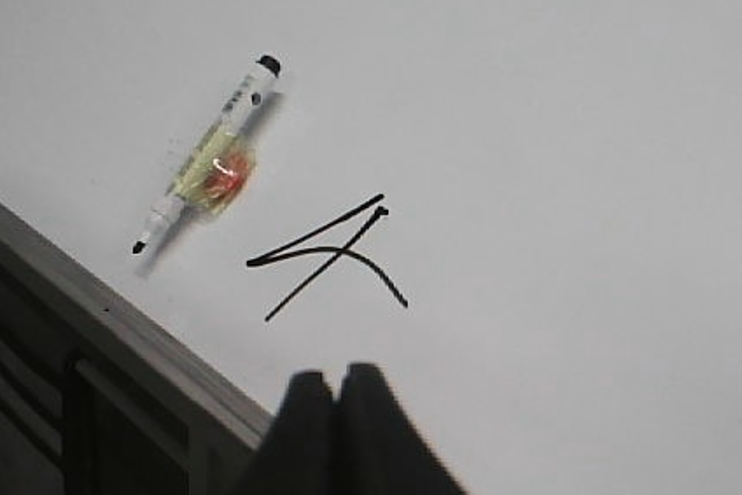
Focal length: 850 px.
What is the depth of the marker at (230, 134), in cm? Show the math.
Physical size ≈ 12.5 cm
Edges: (151, 248), (279, 66)
Size in the image = sqrt((279 - 151)^2 + (248 - 66)^2) = 223 px
Distance from the camera = focal length * physical size / size in the image = 850 * 12.5 / 223 = 47.6 cm
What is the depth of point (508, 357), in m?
0.37
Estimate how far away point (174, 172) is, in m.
0.50
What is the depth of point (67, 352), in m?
0.61
